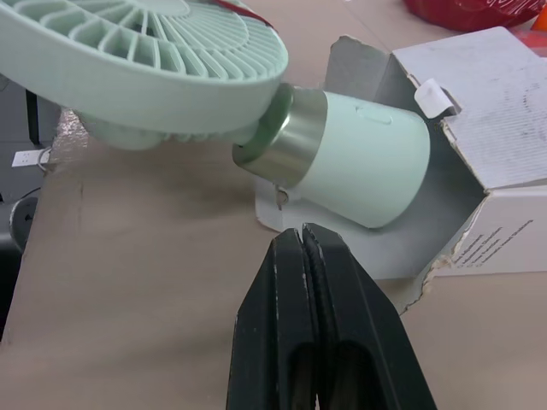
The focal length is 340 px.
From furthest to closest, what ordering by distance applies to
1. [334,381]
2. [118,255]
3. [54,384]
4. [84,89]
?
1. [118,255]
2. [54,384]
3. [84,89]
4. [334,381]

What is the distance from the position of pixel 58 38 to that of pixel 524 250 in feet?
0.801

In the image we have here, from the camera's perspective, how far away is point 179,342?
17.5 cm

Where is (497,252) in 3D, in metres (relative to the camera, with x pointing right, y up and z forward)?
(0.131, -0.026, 0.194)

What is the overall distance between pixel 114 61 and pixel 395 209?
0.163 meters

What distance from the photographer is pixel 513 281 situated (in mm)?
217

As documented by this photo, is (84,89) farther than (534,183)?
No

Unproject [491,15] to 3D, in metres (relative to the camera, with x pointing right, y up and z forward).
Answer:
(0.310, 0.277, 0.469)

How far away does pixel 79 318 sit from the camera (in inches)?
7.06

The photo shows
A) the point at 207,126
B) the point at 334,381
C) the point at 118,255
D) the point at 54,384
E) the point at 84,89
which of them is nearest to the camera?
the point at 334,381

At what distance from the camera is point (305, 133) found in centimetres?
16.9

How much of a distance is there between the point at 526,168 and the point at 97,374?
230 millimetres

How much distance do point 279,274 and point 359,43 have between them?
0.828 ft

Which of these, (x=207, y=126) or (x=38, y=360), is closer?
(x=207, y=126)

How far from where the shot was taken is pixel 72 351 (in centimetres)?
16.8

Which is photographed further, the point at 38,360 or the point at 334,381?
the point at 38,360

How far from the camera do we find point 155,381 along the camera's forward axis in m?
0.162

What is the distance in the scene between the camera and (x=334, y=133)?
0.567 ft

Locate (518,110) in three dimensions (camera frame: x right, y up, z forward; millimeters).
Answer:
(136, 55, 184)

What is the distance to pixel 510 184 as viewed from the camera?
150mm

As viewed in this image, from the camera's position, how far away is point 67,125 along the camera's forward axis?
291mm

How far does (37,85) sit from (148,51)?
3.6cm

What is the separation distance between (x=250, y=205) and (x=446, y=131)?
0.440ft
